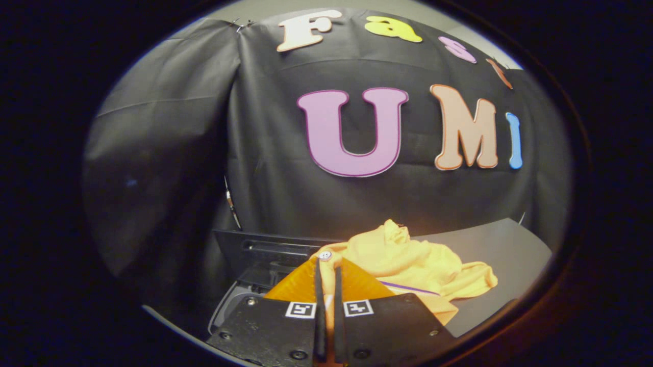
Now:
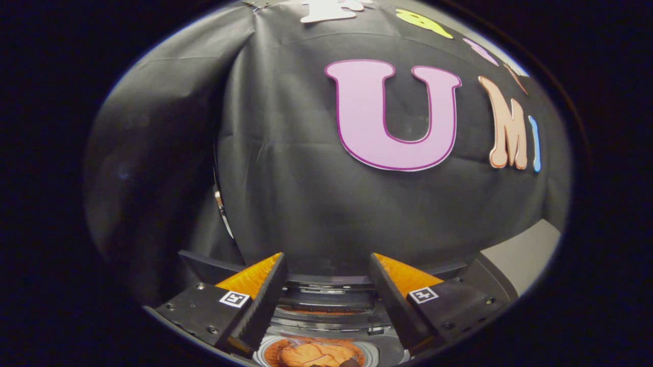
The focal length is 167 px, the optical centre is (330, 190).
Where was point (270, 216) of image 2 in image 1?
[266, 211]
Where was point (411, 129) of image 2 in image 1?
[362, 145]
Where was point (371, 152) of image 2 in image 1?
[334, 164]
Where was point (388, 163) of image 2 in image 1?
[347, 171]
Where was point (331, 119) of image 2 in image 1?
[304, 140]
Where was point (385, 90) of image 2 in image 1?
[340, 115]
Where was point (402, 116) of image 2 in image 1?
[355, 135]
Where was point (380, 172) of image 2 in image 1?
[342, 179]
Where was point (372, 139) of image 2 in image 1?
[333, 155]
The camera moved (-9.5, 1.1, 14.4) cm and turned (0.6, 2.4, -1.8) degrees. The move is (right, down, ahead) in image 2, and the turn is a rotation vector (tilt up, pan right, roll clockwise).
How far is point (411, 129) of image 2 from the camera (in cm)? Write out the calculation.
Match in image 1: (362, 145)
Lens distortion: too large to triangulate
Depth by eye ≈ 30.3 cm
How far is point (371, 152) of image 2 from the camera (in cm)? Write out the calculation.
Match in image 1: (334, 164)
Lens distortion: too large to triangulate
Depth by eye ≈ 33.5 cm
